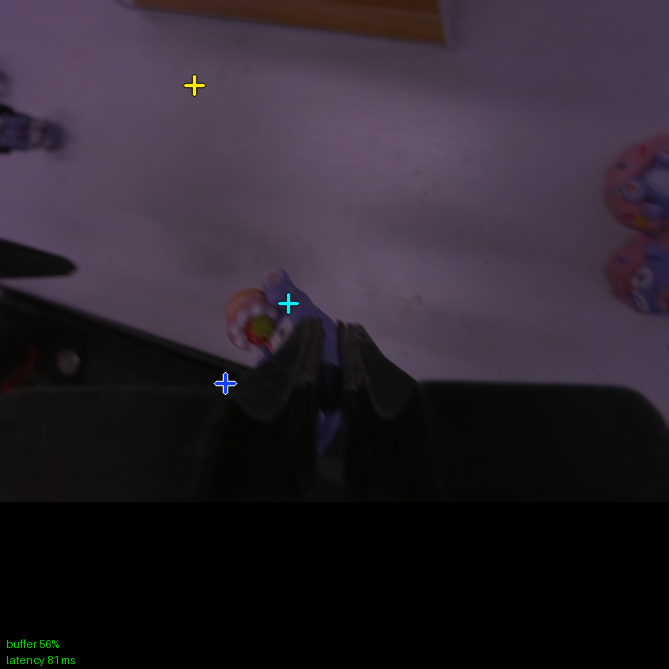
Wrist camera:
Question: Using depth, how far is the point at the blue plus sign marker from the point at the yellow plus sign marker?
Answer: 11.3 in

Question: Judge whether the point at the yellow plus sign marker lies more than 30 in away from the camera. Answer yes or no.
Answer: no

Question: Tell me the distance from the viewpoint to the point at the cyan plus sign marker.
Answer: 7.4 in

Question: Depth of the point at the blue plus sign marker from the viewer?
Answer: 16.0 in

